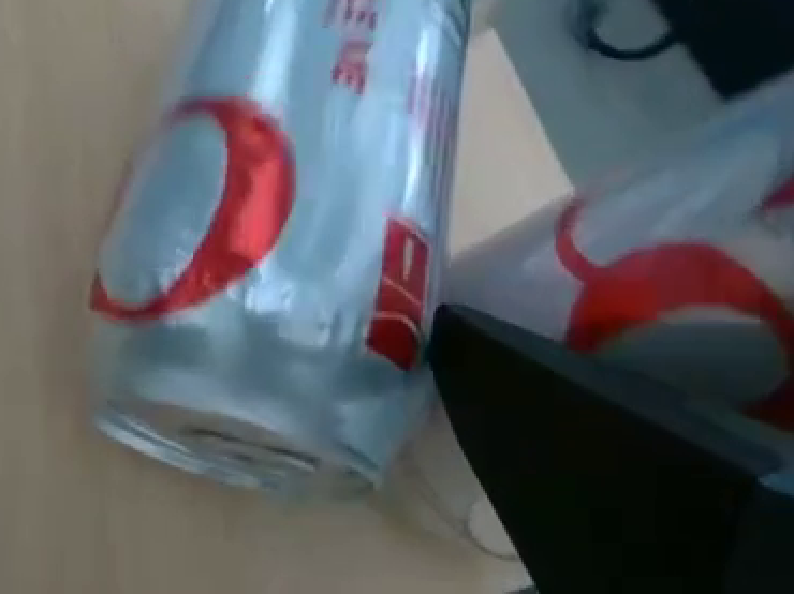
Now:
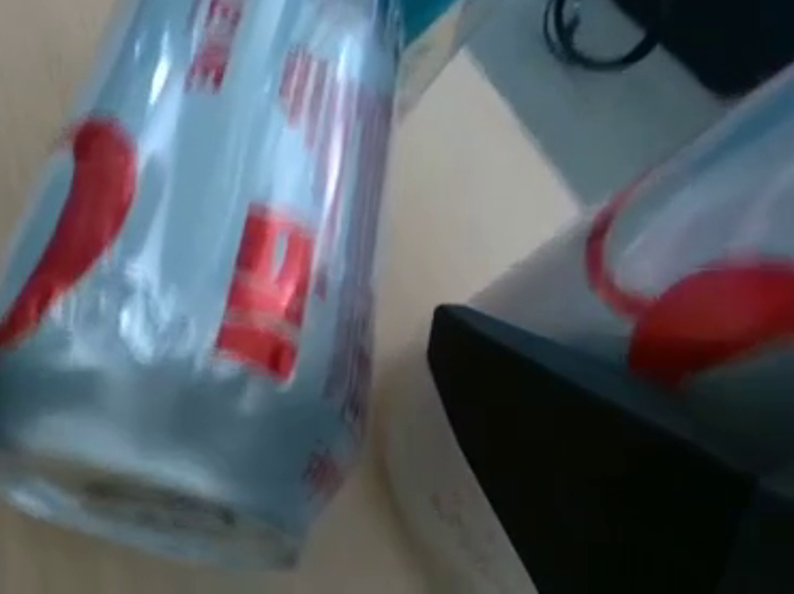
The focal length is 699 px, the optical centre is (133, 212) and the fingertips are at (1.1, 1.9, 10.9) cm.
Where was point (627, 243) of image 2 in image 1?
[596, 227]
